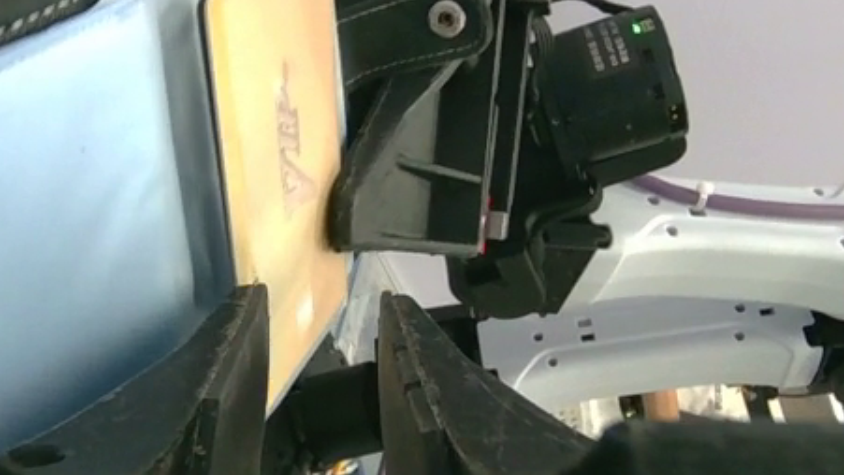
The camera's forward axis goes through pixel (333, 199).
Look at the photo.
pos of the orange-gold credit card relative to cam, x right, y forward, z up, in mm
-12, 158, 35
